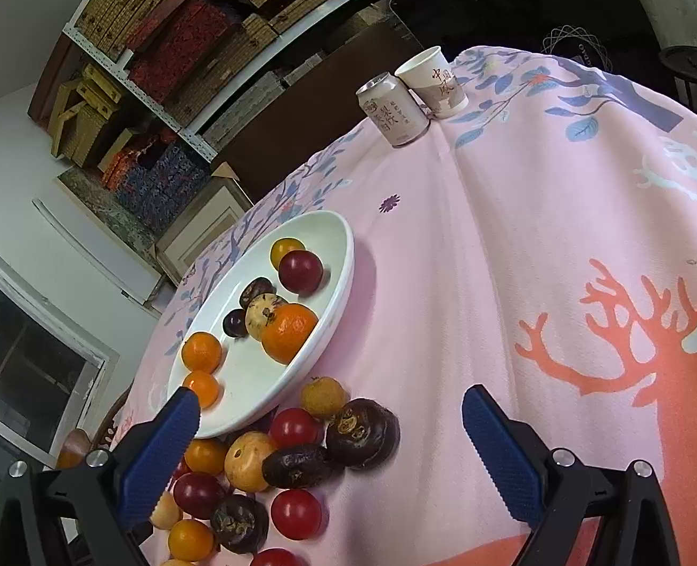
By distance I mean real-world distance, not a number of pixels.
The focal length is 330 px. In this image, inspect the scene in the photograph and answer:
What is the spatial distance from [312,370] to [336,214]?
143mm

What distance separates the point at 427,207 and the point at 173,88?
3.841ft

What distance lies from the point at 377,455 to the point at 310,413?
0.059 metres

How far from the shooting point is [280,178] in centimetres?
122.5

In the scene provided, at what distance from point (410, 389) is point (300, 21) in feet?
3.954

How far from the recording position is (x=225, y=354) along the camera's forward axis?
33.3cm

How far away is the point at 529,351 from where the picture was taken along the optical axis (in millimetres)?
135

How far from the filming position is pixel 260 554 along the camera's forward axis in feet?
0.429

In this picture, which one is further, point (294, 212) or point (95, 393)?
point (95, 393)

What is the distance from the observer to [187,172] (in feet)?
4.332

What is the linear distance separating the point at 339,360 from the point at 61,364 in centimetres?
164.0

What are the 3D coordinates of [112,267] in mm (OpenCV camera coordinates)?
(-1142, -88, 1293)

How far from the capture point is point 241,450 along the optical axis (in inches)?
7.47

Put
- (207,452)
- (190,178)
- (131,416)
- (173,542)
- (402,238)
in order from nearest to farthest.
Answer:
(173,542) → (207,452) → (402,238) → (131,416) → (190,178)

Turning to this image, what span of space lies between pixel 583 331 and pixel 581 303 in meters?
0.015

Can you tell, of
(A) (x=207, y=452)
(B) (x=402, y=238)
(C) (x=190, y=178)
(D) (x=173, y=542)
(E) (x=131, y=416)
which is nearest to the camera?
(D) (x=173, y=542)

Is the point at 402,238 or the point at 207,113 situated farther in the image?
the point at 207,113

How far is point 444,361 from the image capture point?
6.67 inches

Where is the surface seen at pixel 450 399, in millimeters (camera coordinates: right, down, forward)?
(52, 58, 151)

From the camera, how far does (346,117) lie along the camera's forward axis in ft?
3.528

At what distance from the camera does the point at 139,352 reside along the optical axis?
127.2 cm

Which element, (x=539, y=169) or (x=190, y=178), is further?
(x=190, y=178)

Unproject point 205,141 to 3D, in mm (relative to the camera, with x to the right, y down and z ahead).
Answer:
(-593, -605, 1197)
